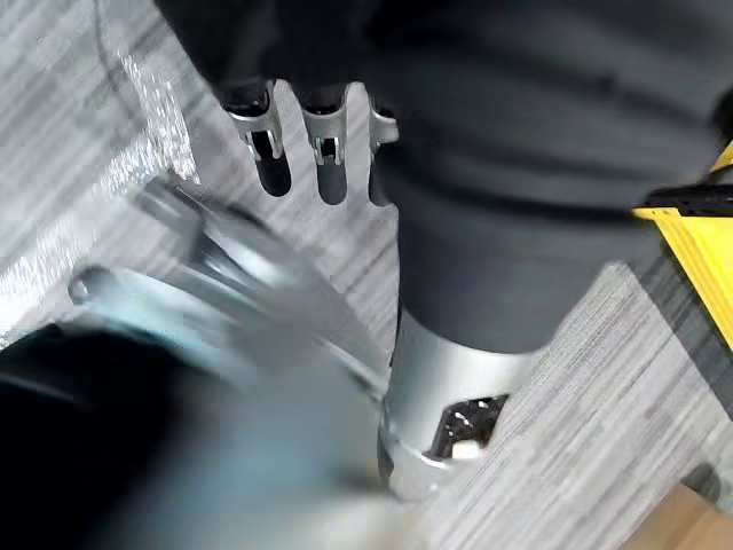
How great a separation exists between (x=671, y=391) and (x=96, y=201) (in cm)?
122.5

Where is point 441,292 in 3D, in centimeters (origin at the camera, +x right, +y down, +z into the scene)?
(1.7, 0.2, 9.1)

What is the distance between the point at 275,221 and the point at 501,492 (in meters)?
0.709

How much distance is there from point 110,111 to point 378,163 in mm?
661

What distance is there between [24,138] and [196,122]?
253 mm

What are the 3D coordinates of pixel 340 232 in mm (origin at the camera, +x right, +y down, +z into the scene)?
(-67, -99, 652)

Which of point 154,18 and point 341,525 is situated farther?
point 154,18

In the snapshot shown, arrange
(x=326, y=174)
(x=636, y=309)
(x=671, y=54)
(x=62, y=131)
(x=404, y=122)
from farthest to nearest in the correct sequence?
(x=636, y=309), (x=62, y=131), (x=326, y=174), (x=404, y=122), (x=671, y=54)

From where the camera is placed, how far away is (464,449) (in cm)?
12.4

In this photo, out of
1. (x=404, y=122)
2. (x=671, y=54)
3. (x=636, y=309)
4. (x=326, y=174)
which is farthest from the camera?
(x=636, y=309)

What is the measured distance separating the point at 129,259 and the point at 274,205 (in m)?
0.252

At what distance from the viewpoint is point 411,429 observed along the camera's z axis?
0.126 meters

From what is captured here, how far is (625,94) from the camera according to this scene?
52 mm

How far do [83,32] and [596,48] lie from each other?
30.34 inches

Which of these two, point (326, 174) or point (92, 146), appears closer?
point (326, 174)

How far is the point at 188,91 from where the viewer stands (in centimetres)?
56.3

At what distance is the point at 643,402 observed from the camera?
0.778 m

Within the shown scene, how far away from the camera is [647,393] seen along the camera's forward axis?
77.8cm

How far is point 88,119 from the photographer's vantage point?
0.535 meters

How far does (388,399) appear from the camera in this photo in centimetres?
13.6

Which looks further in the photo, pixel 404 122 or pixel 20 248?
pixel 20 248

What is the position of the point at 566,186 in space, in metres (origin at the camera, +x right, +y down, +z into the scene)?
(0.033, -0.017, 0.060)

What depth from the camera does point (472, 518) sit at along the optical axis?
708 mm
